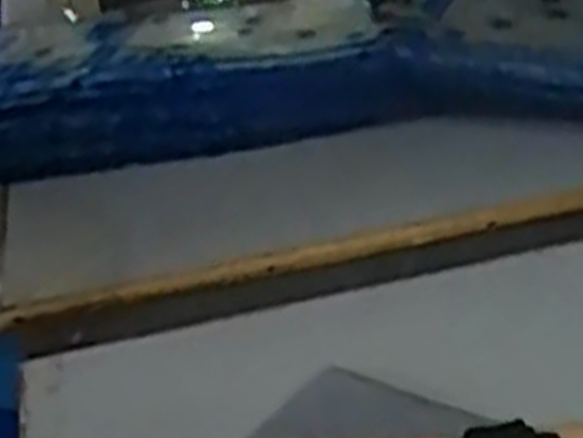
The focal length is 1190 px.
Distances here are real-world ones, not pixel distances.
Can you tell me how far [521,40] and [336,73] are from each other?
4.14 inches

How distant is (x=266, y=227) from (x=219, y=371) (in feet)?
0.554

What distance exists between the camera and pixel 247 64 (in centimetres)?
66.4

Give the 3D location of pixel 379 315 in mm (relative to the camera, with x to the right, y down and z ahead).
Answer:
(42, 46, 564)

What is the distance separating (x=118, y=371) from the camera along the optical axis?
1.795 feet

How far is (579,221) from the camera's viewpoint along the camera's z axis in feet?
1.999

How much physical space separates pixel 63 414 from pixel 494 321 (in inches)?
8.15

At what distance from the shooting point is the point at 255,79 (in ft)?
2.196

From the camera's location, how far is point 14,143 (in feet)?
2.160

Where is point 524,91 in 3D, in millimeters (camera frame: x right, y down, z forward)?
(124, -68, 629)

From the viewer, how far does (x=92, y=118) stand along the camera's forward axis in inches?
26.17

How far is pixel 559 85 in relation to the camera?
627mm

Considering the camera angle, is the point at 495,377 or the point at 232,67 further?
the point at 232,67

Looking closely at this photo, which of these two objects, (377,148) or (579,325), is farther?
(377,148)

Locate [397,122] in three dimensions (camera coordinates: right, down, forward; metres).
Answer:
(0.061, -0.055, 0.684)

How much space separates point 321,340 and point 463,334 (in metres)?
0.069

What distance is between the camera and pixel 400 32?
67.1cm

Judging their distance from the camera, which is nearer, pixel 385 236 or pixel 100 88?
pixel 385 236

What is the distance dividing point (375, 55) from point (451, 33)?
4.5 centimetres

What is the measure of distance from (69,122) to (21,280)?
0.351ft

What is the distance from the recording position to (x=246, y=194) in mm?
703
